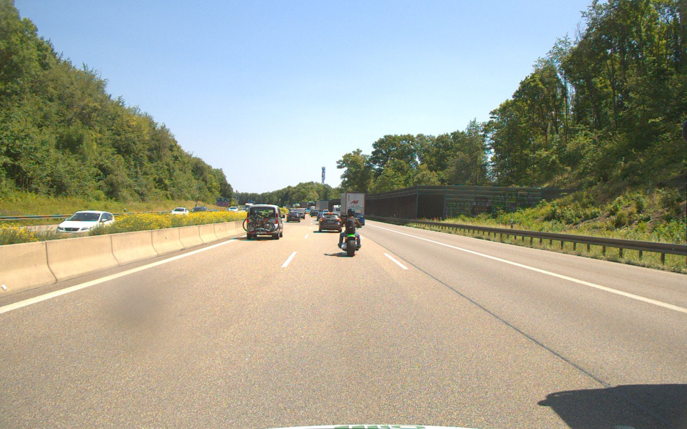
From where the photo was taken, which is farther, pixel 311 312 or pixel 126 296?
pixel 126 296

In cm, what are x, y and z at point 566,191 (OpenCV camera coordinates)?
(2273, -200, 6049)

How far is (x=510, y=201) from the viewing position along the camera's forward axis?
64539mm

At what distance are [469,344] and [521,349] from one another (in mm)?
598

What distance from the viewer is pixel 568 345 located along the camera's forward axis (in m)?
6.94

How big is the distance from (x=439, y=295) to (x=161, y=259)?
10.7m

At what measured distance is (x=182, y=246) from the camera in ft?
72.5

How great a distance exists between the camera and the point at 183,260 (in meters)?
18.0

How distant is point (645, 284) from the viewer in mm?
13251

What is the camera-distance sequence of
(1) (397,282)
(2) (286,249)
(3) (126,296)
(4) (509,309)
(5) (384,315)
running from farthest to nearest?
(2) (286,249) > (1) (397,282) > (3) (126,296) > (4) (509,309) > (5) (384,315)

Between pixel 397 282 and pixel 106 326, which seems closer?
pixel 106 326

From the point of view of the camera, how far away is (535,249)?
2680 centimetres

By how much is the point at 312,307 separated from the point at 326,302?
0.59m

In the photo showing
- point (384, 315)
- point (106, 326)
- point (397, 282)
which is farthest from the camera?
point (397, 282)

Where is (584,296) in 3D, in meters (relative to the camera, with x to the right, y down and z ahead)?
(4.61, 1.60, 11.33)

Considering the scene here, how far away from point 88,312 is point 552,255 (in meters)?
18.5

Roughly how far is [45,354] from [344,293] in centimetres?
582

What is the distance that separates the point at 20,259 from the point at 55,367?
595 centimetres

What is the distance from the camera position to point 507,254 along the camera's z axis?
22.6 metres

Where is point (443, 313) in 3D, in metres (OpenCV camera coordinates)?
(1.49, 1.54, 9.06)

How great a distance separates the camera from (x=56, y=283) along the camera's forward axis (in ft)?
38.6

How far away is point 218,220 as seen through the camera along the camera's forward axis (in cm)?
3080
